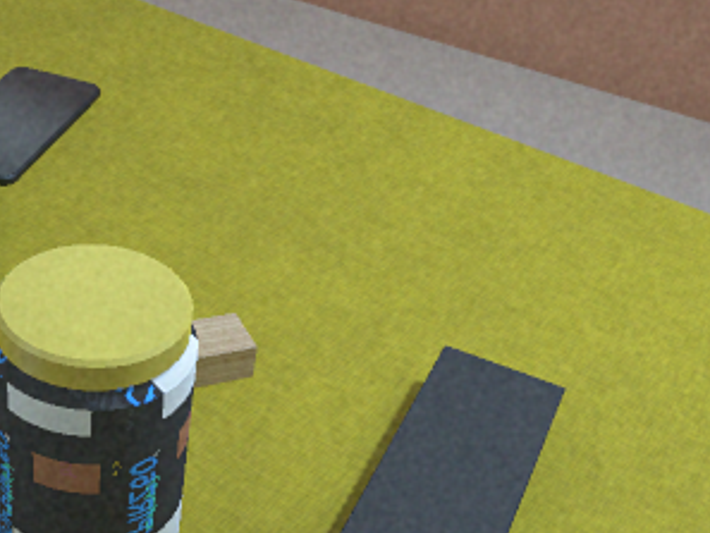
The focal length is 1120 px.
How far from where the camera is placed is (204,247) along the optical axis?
72.8cm

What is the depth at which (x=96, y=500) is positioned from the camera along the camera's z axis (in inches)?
16.84

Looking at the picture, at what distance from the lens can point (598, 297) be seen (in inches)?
29.65

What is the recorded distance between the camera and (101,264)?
1.445ft

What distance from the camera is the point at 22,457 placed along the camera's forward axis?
1.379 ft

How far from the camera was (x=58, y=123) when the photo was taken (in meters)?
0.814

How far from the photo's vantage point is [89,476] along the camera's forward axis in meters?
0.419

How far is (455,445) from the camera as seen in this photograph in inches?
22.50

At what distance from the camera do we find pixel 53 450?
41.1 cm
